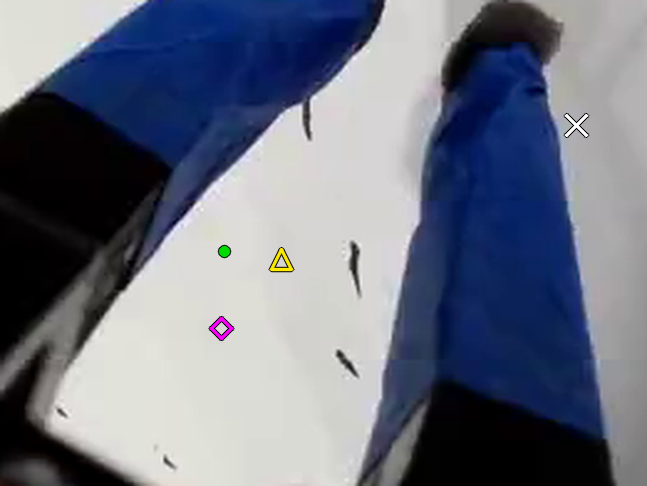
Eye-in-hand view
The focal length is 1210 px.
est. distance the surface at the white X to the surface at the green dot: 3.0 inches
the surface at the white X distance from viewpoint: 6.9 inches
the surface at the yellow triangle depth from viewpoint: 8.5 inches
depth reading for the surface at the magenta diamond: 8.9 inches
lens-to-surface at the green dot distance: 8.8 inches
